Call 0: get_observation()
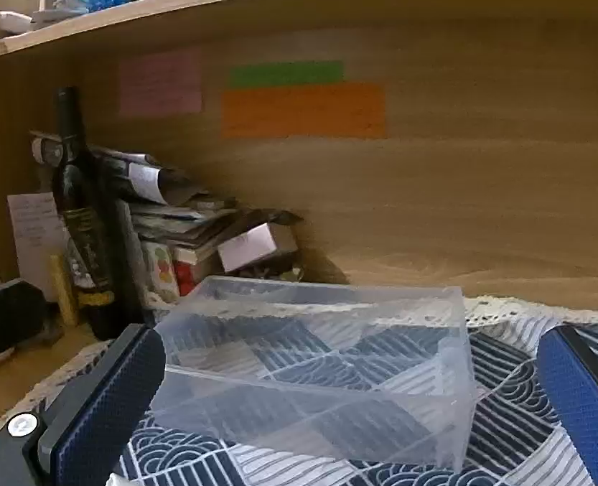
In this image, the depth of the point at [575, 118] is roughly 15.3 in.
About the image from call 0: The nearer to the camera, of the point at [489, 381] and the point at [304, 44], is the point at [489, 381].
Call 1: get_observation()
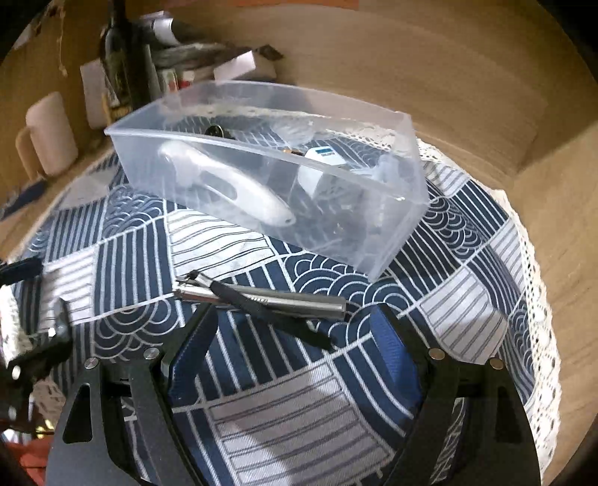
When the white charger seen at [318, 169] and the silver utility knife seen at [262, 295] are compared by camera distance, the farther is the silver utility knife.
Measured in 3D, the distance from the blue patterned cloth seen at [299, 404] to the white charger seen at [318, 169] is 4.7 in.
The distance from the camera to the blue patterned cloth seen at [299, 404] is 4.0 in.
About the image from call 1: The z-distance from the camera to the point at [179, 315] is 4.9 in.
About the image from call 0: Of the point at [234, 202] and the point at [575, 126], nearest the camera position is the point at [575, 126].
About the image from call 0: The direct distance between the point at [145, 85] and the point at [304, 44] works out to 9.4 in.
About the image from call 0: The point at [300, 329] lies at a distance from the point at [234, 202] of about 7.5 in.
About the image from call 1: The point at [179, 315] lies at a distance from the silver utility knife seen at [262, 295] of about 2.1 in.
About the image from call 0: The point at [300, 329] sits 18.9 in from the camera.
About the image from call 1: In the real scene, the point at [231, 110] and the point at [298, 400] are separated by 12.8 in, point to point.
